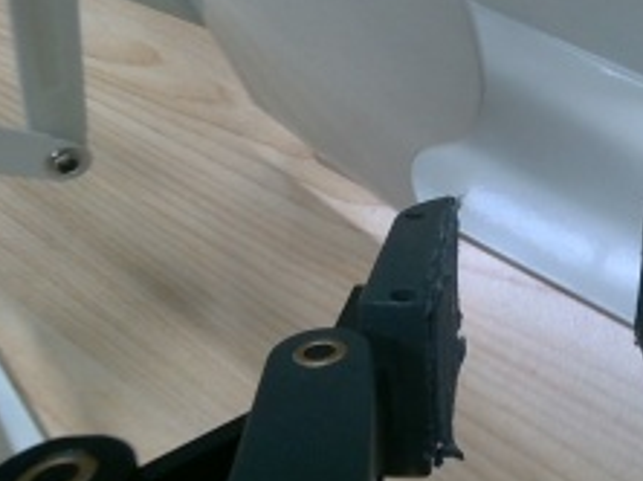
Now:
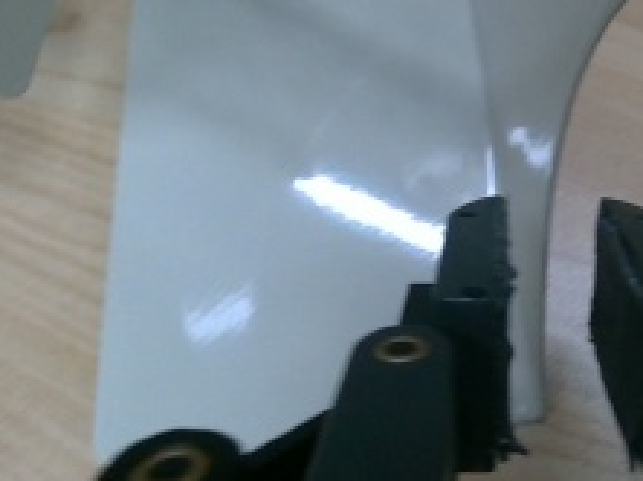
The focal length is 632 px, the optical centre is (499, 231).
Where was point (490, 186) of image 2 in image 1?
out of view
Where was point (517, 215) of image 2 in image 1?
out of view
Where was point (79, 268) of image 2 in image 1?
hidden
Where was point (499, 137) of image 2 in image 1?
out of view
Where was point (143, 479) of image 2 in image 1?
on the gripper
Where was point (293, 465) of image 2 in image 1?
on the gripper
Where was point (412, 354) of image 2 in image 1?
on the gripper
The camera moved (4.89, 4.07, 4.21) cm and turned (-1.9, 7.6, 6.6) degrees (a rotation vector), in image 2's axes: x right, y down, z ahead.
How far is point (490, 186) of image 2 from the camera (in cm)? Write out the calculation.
Same point in image 1: out of view, so can't triangulate
Depth ≈ 13.4 cm
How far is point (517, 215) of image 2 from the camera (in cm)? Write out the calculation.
Same point in image 1: out of view, so can't triangulate
Depth ≈ 13.3 cm
